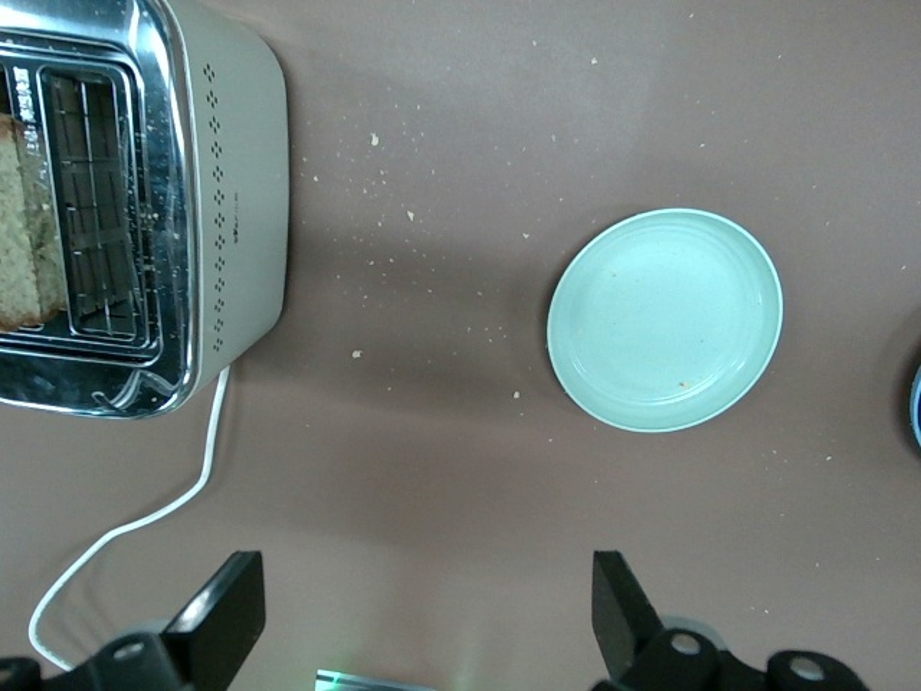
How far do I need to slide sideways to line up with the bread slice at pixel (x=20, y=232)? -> left 219 mm
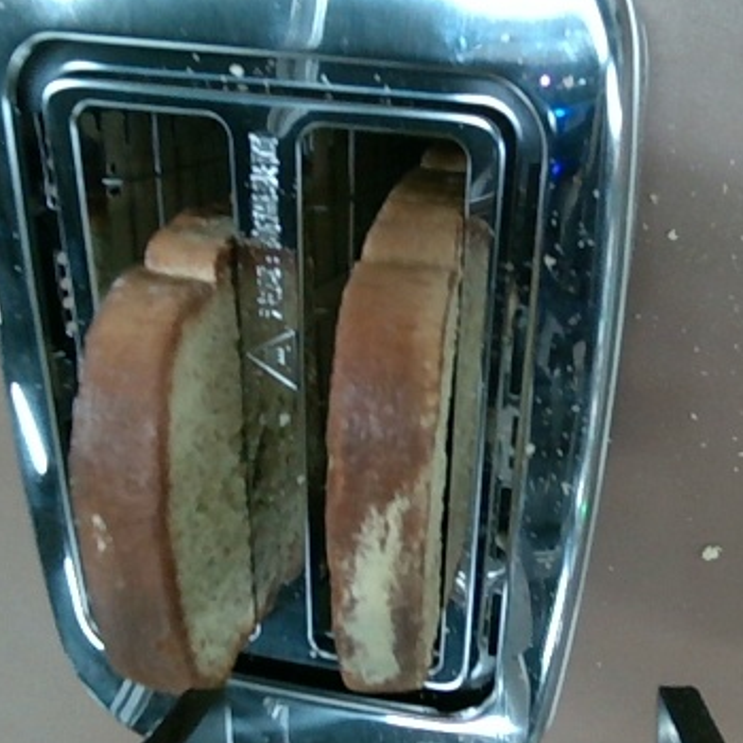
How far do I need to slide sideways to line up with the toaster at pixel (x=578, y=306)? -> right 28 mm
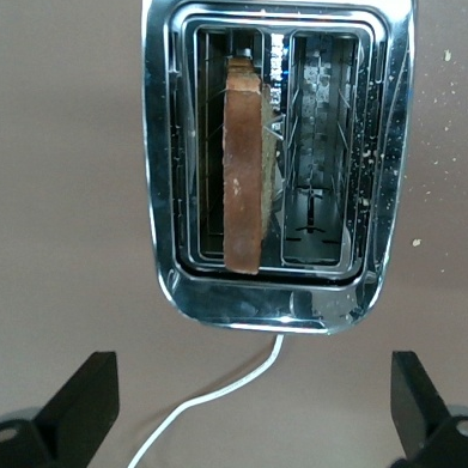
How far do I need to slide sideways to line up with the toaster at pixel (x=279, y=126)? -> right 7 mm
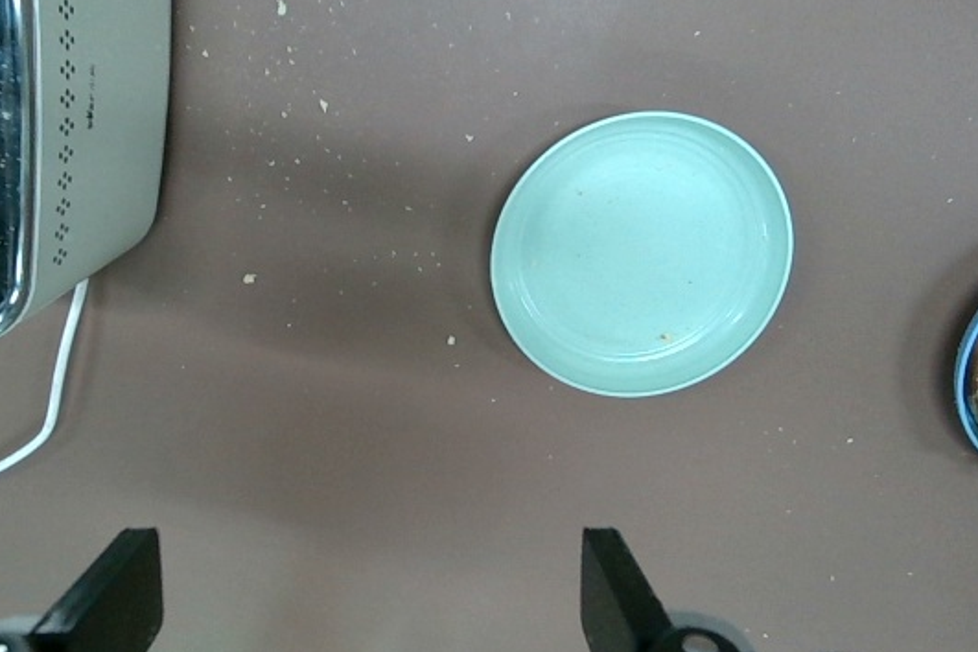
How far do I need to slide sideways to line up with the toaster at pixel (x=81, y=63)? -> left 151 mm
